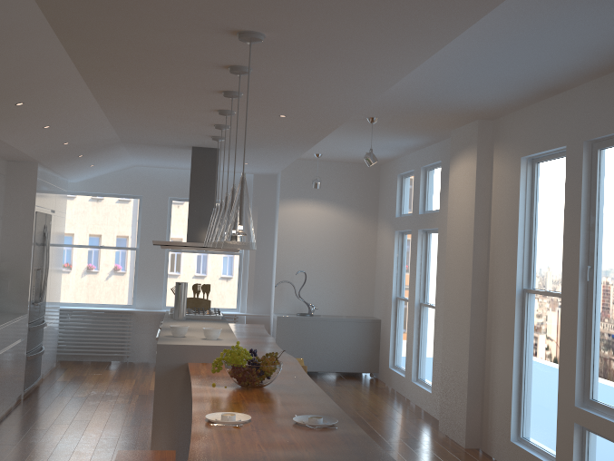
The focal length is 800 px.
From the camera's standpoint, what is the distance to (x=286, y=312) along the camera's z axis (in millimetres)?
10296

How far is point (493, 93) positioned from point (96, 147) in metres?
4.09

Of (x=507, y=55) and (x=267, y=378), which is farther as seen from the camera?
(x=267, y=378)

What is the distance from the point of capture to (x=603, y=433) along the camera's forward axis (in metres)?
4.66

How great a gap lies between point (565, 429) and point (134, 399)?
446cm

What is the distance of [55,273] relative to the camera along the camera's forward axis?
9.42 m

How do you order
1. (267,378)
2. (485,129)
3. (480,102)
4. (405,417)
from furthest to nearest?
1. (405,417)
2. (485,129)
3. (480,102)
4. (267,378)

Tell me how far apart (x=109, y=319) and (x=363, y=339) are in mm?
3281

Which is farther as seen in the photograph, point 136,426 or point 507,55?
point 136,426

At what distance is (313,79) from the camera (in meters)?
4.59

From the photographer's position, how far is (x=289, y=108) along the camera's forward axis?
18.3ft

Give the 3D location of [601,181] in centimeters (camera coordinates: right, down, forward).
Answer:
(185, -31, 496)

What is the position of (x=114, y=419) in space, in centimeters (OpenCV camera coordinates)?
(-166, 164, 711)

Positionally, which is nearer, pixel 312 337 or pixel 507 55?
pixel 507 55

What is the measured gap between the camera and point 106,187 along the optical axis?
10.5 meters

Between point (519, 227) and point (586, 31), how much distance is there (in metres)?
2.30

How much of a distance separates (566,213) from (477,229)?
1393 millimetres

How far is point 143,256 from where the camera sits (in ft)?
34.7

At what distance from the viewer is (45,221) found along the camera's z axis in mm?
8387

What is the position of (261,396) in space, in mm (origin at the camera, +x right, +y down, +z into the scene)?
(-257, 945, 4640)

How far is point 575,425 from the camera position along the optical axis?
16.5 ft

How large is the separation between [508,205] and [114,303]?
6094 mm

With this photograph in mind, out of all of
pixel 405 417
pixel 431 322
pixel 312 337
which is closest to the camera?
pixel 405 417
